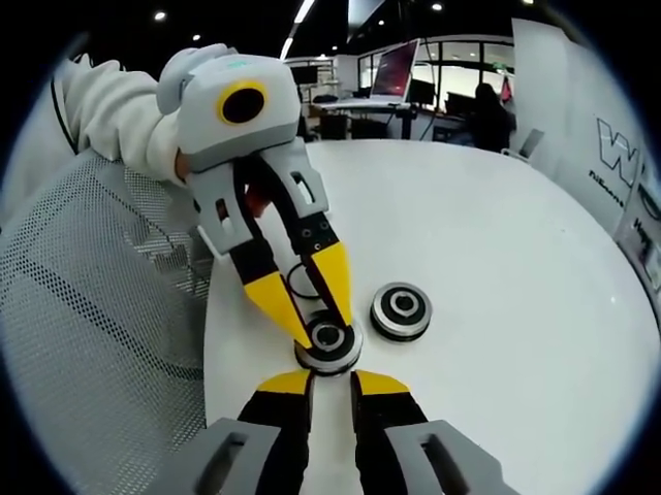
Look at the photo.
> Compute the depth difference, the spot at (353,123) minus the spot at (315,151). In cm, please. Round it.
About 160 cm.
> From the viewpoint of this shot, is the spot at (413,355) under 5 cm away?
No.
> Tell me how far into the scene the spot at (278,360) sits, measured from the camera. In cm, please. Round it.
About 13 cm.
> Quick one: depth of the spot at (359,416), in cm? Round it.
About 7 cm.
